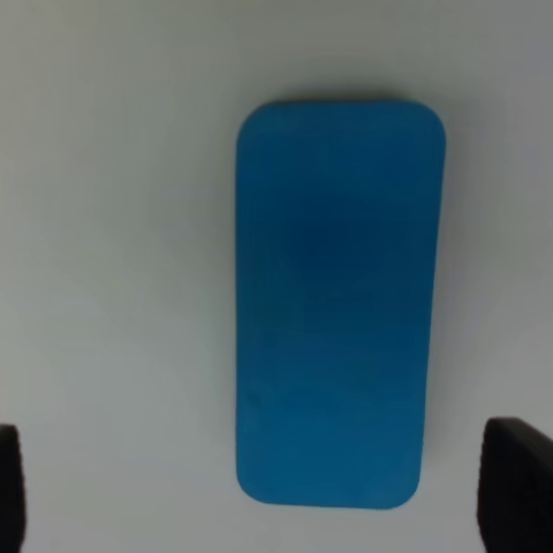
- Any idea how wide the eraser is?
- 4.9 centimeters
- Could you estimate how far the eraser is from the camera?
- 17.6 centimeters
- Figure out the length of the eraser.
- 10.8 centimeters
